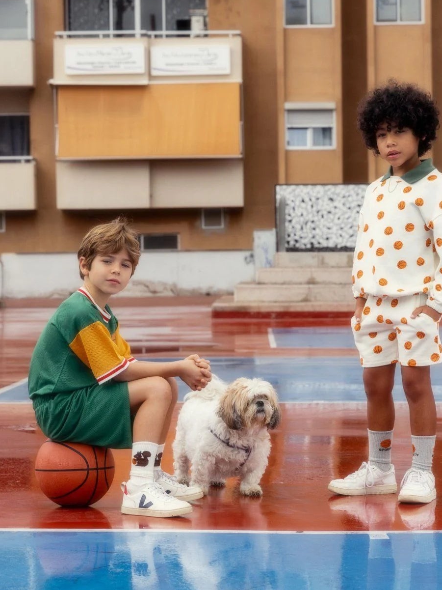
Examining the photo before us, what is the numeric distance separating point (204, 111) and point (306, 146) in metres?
3.26

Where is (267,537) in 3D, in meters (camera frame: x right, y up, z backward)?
(0.20, -1.06, -5.69)

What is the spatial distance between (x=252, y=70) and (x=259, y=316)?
16954 millimetres

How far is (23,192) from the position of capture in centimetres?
3900

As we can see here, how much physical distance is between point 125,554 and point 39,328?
56.0 ft

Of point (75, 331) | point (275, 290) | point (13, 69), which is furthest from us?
point (13, 69)

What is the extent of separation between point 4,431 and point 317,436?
231 centimetres

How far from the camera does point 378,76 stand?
38.7 m

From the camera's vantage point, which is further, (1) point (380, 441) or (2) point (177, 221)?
(2) point (177, 221)

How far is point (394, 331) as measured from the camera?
6.42 m

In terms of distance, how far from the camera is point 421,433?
6.53m

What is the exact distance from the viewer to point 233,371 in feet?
44.7

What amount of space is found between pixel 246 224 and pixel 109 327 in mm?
33098

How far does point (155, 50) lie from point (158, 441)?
3330cm

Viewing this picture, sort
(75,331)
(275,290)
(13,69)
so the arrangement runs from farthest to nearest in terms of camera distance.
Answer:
(13,69) → (275,290) → (75,331)

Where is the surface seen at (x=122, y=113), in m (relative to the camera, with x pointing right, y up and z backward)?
(-2.92, 5.38, -38.53)

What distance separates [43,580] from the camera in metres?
4.86

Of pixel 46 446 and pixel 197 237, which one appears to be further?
pixel 197 237

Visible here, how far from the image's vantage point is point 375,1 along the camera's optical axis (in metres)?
38.5

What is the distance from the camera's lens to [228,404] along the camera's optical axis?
21.1 feet

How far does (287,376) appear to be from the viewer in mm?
13206

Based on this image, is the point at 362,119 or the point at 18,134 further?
the point at 18,134

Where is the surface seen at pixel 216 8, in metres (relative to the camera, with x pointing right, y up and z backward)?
(-0.13, 8.64, -39.05)
